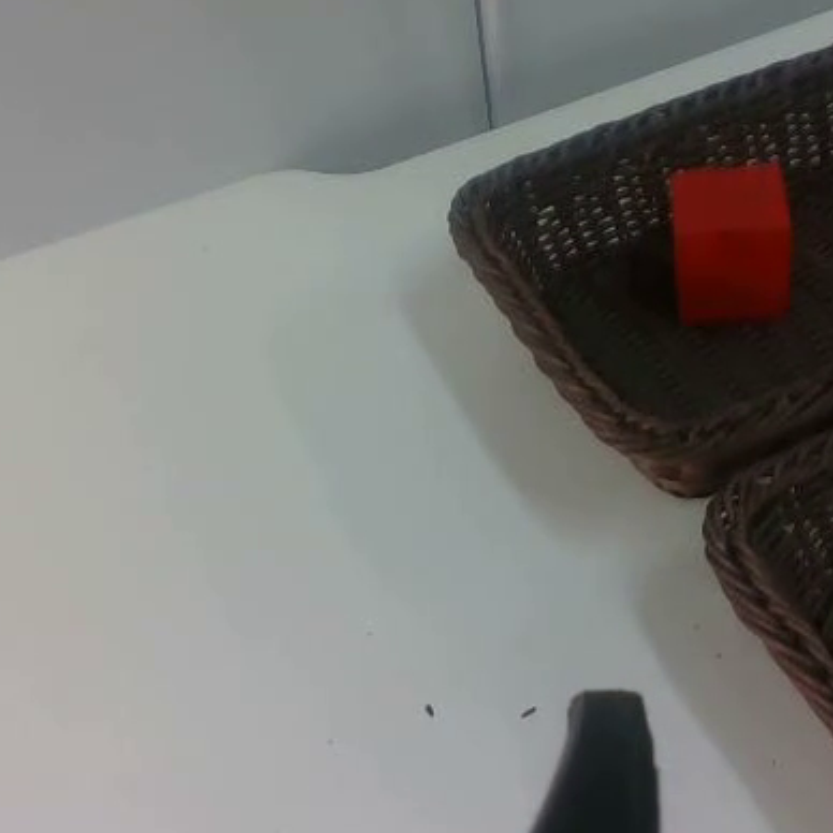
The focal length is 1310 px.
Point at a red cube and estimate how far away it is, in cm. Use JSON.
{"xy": [733, 222], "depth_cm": 55.8}
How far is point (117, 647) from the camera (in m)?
0.52
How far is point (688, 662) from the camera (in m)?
0.50
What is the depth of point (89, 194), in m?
0.68
